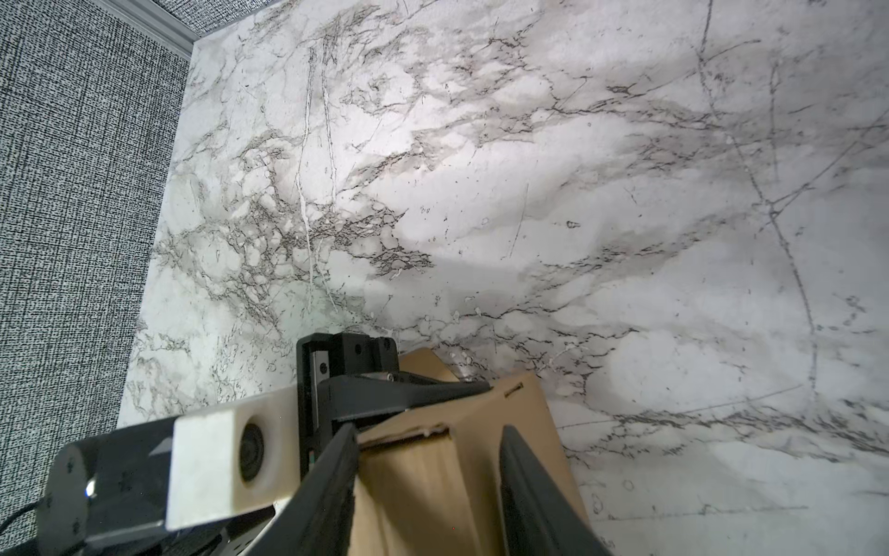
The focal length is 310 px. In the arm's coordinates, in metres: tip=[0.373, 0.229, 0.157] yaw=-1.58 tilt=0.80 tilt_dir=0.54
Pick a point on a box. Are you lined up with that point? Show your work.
Box: at (427, 483)
Going straight down, the gripper lands at: (435, 447)
Offset right in the image ≈ 0.002 m
Offset up in the image ≈ -0.006 m
Image right, in the arm's axes = (cos(yaw), sin(yaw)) = (cos(-1.58), sin(-1.58)) = (-0.009, -1.000)
Image up, in the arm's axes = (-sin(yaw), cos(yaw)) = (1.000, -0.009)
Move = offset right × image right + offset up × image up = 0.002 × (-0.009, -1.000) + (-0.006) × (1.000, -0.009) = (-0.006, -0.002) m
Target = tip + move = (0.373, 0.229) + (-0.006, -0.002) = (0.367, 0.227) m
Length of the move = √((-0.006)² + (-0.002)²) = 0.006 m
Lined up (within 0.02 m)? 0.006 < 0.02, so yes
